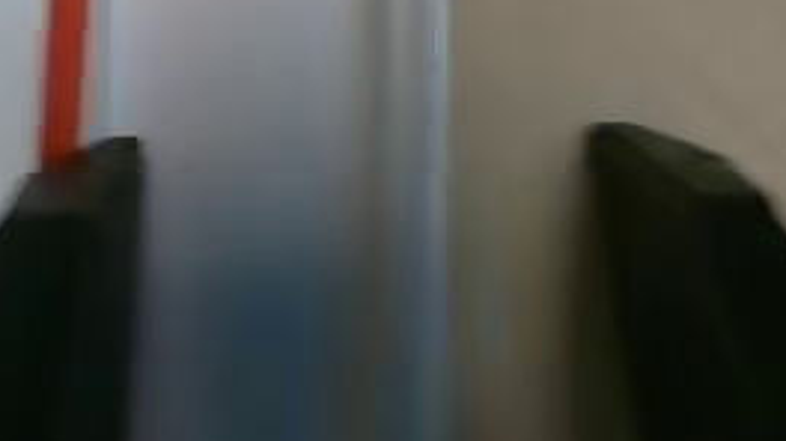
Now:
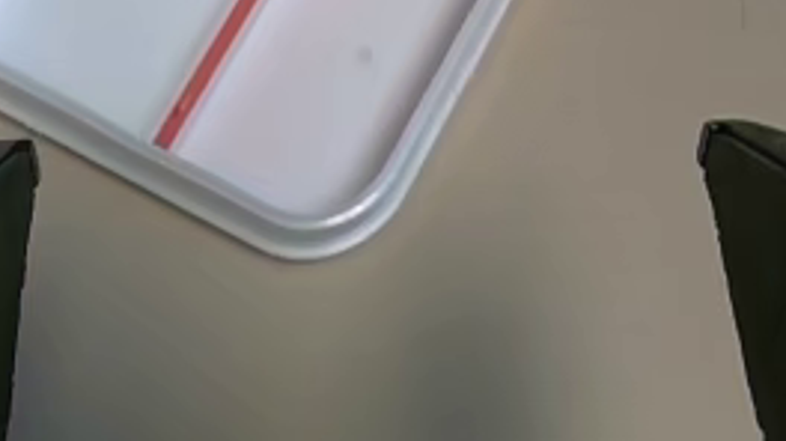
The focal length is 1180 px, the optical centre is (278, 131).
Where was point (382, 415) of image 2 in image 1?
out of view
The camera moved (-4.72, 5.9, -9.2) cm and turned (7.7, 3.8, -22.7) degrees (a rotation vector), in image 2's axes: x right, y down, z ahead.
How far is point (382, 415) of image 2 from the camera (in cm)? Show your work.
Same point in image 1: out of view, so can't triangulate
Estimated depth ≈ 18.2 cm
